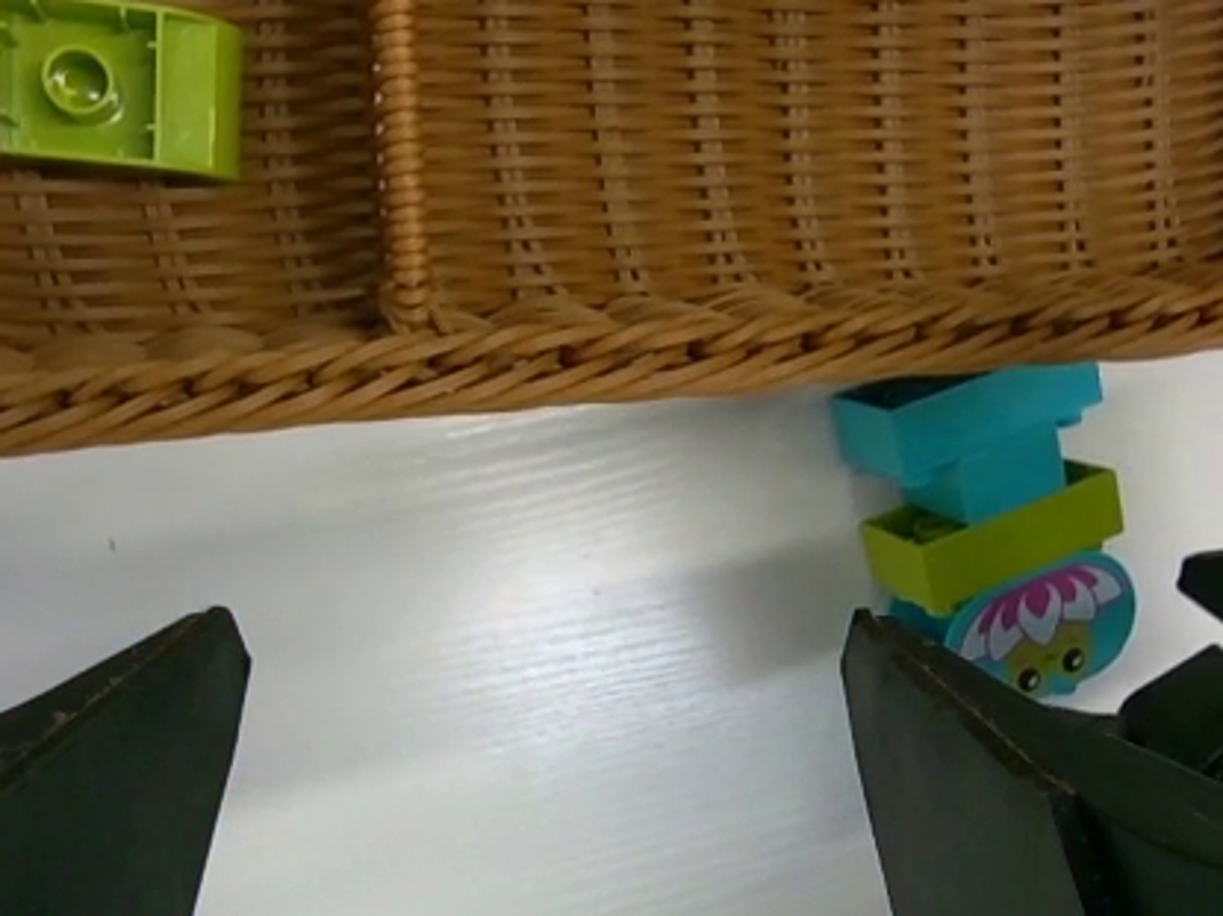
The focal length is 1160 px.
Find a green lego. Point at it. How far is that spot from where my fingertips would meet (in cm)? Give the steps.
Where the fingertips would meet: at (539, 640), depth ≈ 14.9 cm
Green lego: at (98, 80), depth ≈ 23.3 cm
Forward = object depth − fingertip depth = 23.3 − 14.9 = 8.4 cm
Right of the fingertips ≈ -9.3 cm
Down from the fingertips ≈ -10.3 cm
Total distance = √(forward² + right² + down²) = √(8.4² + (-9.3)² + (-10.3)²) = 16.2 cm
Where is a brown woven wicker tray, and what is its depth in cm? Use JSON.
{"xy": [623, 113], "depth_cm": 28.3}
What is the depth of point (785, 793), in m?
0.34
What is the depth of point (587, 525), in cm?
30.7
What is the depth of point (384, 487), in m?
0.29
